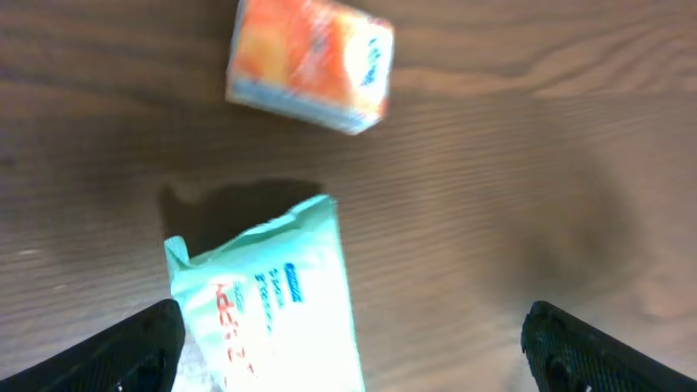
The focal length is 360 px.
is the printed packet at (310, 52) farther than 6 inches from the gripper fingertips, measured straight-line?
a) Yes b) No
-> b
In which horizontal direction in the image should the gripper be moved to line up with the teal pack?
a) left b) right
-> a
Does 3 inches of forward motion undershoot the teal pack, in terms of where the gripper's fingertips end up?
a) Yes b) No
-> b
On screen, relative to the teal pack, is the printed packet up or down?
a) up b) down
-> a
